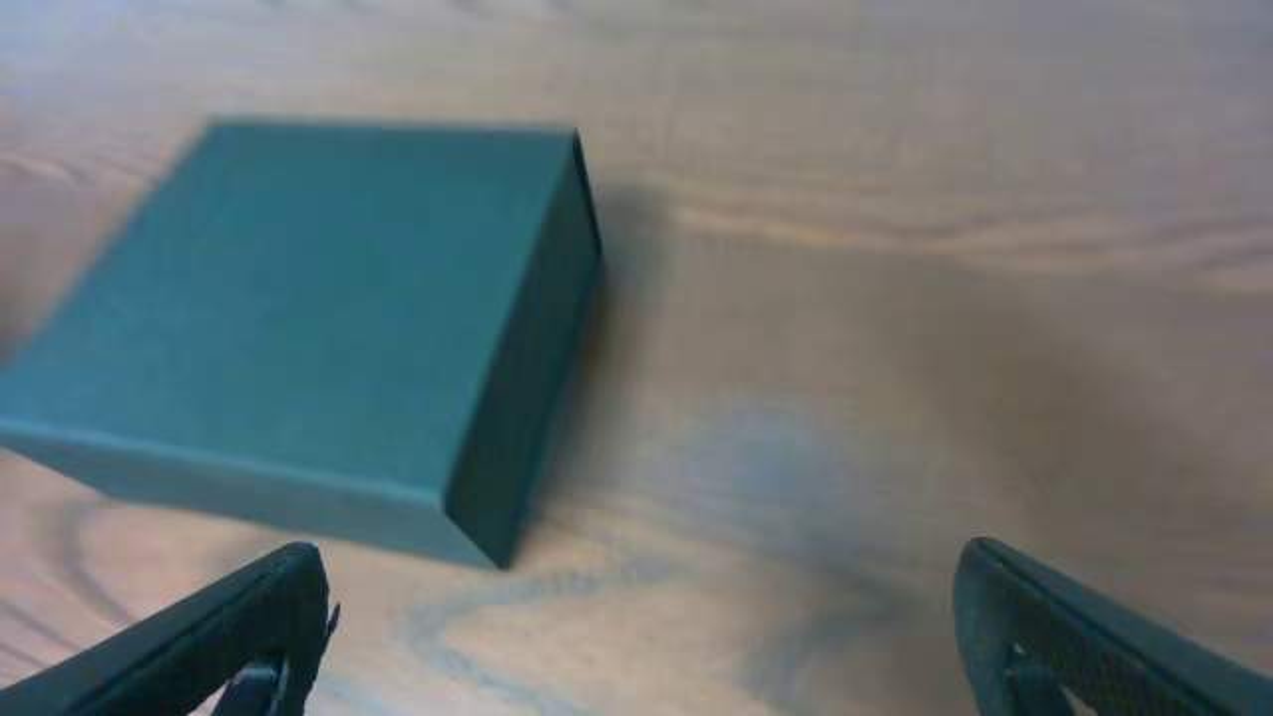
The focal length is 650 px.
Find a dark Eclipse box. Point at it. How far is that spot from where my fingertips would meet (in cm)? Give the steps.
Where the fingertips would meet: at (629, 591), depth: about 9.5 cm
Dark Eclipse box: at (293, 368), depth: about 23.6 cm
Ahead = object depth - fingertip depth = 23.6 - 9.5 = 14.1 cm
Right of the fingertips: about -12.4 cm
Down from the fingertips: about -3.0 cm
Straight-line distance = sqrt(ahead^2 + right^2 + down^2) = sqrt(14.1^2 + (-12.4)^2 + (-3.0)^2) = 19.0 cm
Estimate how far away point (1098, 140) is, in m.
0.367
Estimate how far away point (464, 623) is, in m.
0.261
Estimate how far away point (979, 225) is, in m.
0.343
